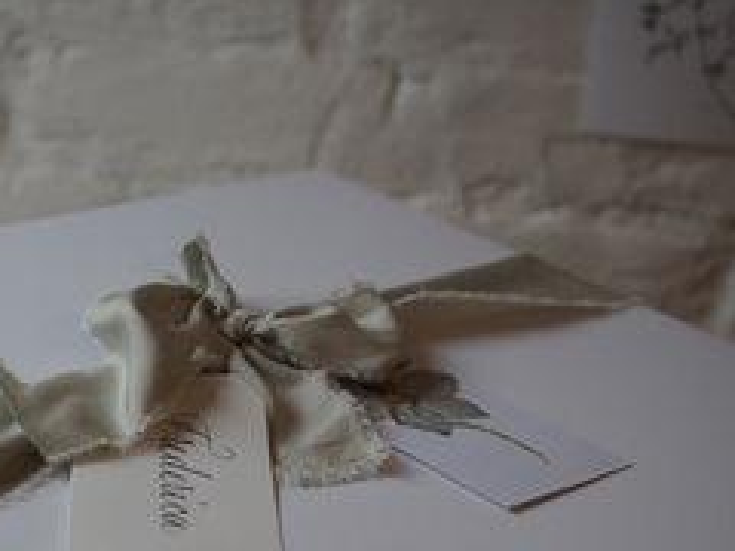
Determine the distance from the white card @ (506, 457) to pixel (525, 277).
A: 0.06 m
B: 0.18 m
C: 0.12 m
D: 0.09 m
C
How far back from the lens is the white card @ (506, 457)?
A: 0.32 m
B: 0.57 m
B
what depth is pixel (445, 313) at
A: 2.45 m
B: 0.65 m
C: 0.33 m
D: 1.26 m
B
Is pixel (641, 451) nearer to the camera than pixel (525, 277), or the other way round?
A: pixel (641, 451)
B: pixel (525, 277)
A
If I drew a straight line from pixel (289, 243) to pixel (445, 313), how long would it be?
A: 0.07 m
B: 0.14 m
A
what is distance of pixel (289, 243) to the camera
A: 0.46 m
B: 1.03 m
C: 0.69 m
D: 1.55 m
C
